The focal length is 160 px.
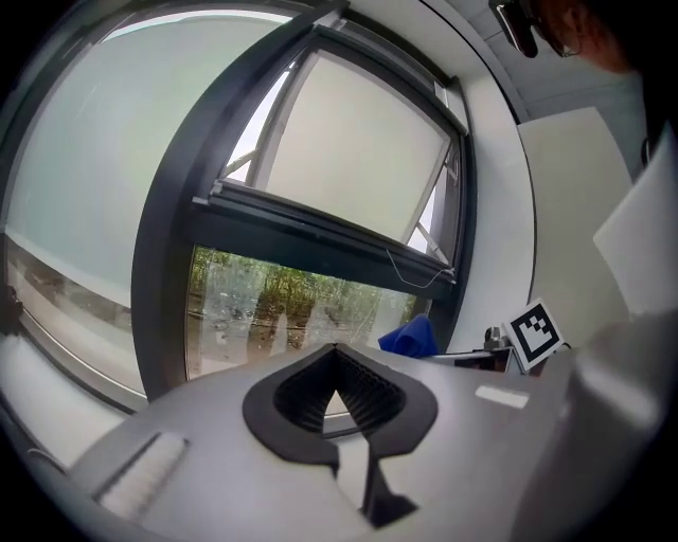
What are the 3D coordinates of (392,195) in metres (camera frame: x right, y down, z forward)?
(0.242, -0.331, 0.659)

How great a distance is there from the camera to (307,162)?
51.8 cm

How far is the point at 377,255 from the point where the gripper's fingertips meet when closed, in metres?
0.309

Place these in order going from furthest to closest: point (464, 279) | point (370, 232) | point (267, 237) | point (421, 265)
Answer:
point (464, 279) → point (421, 265) → point (370, 232) → point (267, 237)

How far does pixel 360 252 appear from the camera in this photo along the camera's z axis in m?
0.381

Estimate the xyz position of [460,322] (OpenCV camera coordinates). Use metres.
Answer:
(0.502, 0.221, 0.548)

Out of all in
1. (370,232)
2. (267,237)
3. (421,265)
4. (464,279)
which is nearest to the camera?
(267,237)

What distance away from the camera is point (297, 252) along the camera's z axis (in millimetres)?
334

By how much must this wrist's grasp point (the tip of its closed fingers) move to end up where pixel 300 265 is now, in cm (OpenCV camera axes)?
(-9.1, -6.2, 23.2)

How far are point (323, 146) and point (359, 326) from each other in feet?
2.295

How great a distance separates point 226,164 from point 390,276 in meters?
0.487

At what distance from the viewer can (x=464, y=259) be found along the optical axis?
1.835 ft

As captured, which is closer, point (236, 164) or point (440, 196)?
point (236, 164)

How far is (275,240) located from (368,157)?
0.544 metres

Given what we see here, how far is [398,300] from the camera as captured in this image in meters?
0.628

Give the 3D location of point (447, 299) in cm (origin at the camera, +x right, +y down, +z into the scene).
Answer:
(45.3, 12.6, 58.4)

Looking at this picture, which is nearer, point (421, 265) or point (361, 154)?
point (421, 265)

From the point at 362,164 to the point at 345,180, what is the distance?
10.5cm

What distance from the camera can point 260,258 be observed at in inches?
12.13

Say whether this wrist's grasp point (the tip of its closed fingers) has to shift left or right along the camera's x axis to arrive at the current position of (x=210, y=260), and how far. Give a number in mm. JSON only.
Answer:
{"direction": "left", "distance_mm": 342}

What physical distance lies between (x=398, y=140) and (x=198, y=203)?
801mm

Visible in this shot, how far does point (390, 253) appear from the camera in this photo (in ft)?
1.342

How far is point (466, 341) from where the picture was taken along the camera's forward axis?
1.647 feet

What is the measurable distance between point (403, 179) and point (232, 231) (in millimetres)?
719

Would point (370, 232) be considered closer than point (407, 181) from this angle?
Yes

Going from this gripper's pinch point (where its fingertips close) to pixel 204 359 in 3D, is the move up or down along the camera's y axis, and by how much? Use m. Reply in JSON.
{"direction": "down", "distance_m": 0.225}

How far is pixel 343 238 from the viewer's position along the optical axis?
35.4 cm
